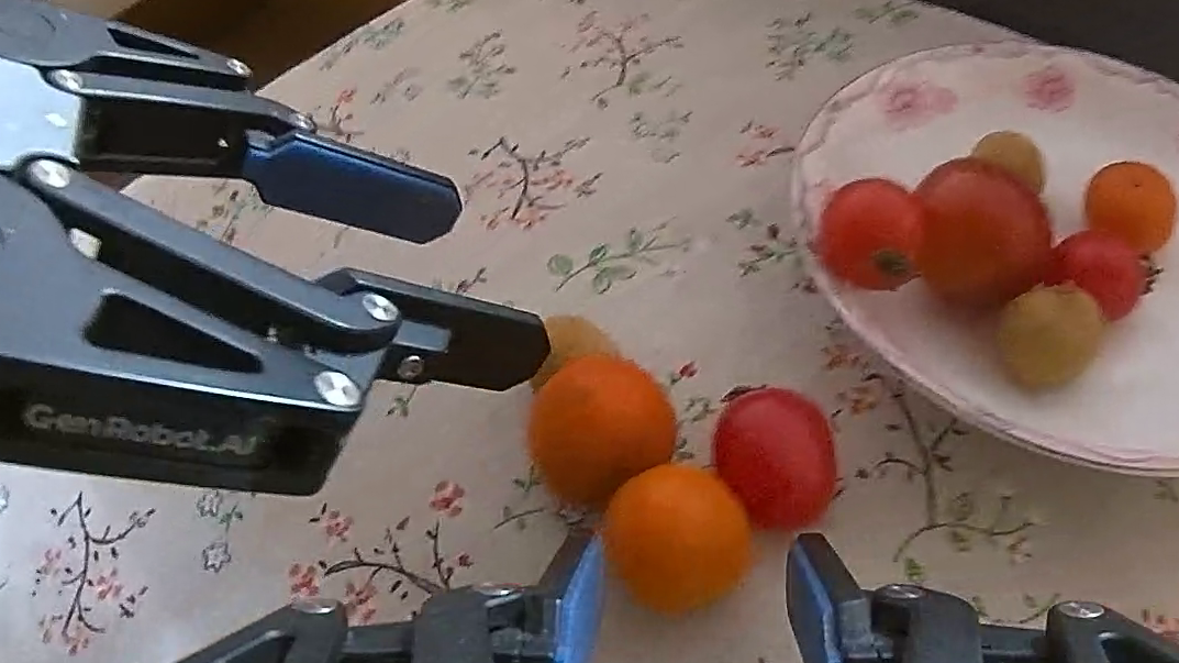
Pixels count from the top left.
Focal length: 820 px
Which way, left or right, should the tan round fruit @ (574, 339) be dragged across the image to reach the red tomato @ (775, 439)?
right
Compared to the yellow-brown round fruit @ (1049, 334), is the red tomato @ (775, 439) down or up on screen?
down
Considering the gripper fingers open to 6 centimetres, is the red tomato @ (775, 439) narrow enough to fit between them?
Yes
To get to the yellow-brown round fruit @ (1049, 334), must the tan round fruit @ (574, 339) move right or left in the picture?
right
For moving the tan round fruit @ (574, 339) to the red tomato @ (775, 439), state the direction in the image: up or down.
down
